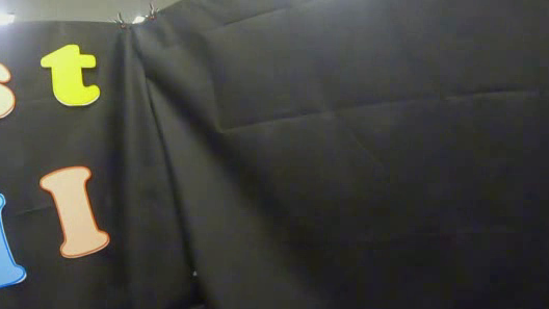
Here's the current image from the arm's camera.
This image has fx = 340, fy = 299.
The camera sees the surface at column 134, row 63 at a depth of 1.069 metres.
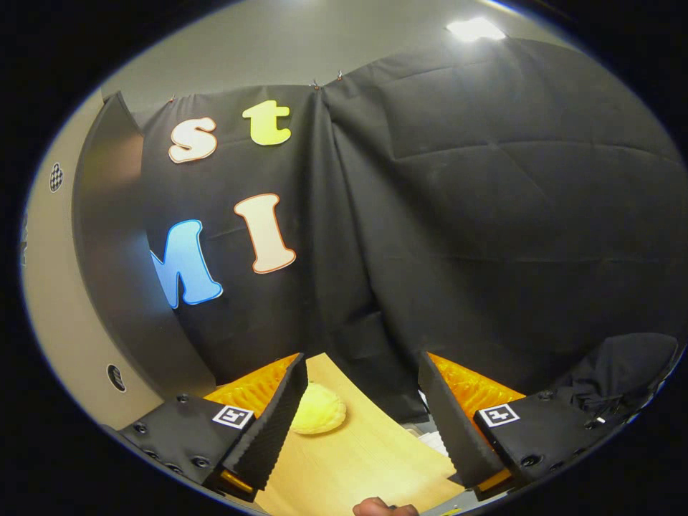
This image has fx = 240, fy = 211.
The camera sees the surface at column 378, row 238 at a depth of 0.702 metres.
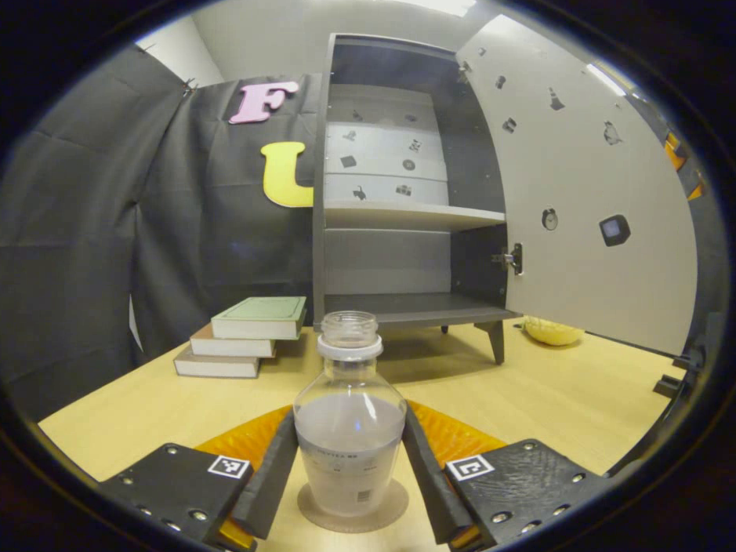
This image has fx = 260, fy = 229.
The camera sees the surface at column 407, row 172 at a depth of 0.695 metres.
